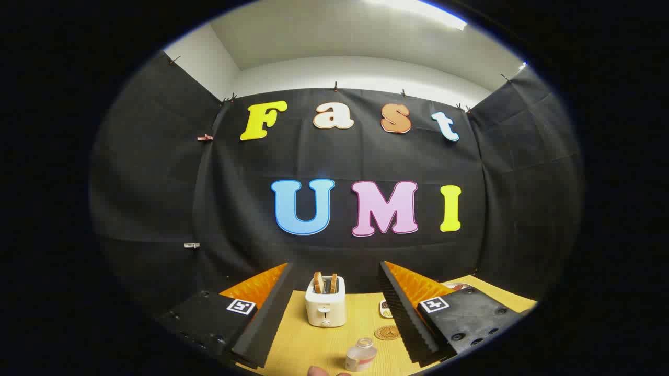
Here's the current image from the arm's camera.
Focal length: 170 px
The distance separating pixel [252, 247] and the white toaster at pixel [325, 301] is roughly 51 cm.
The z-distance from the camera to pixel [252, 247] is 72 cm.
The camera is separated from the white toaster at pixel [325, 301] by 38 cm.
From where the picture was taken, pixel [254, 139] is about 83 cm away.
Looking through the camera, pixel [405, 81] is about 104 cm away.
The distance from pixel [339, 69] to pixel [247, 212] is 136 cm.
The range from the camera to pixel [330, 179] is 80 cm.
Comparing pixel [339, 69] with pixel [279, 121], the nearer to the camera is pixel [279, 121].
